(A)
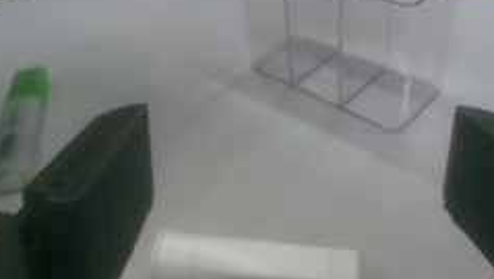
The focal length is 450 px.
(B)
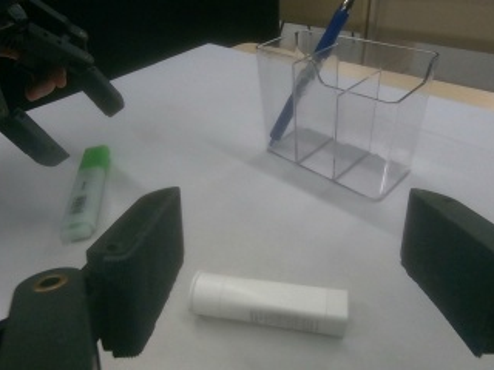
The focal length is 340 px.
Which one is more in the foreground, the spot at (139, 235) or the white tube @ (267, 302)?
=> The spot at (139, 235)
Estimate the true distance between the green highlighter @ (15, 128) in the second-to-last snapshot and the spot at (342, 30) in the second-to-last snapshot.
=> 21.5 cm
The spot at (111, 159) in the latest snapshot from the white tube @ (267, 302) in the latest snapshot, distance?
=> 24.4 cm
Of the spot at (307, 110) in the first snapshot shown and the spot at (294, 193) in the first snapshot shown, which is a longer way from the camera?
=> The spot at (307, 110) in the first snapshot shown
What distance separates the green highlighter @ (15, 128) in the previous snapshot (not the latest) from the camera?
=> 29.1 cm
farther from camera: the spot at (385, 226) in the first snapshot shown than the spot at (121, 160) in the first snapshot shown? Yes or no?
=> Yes
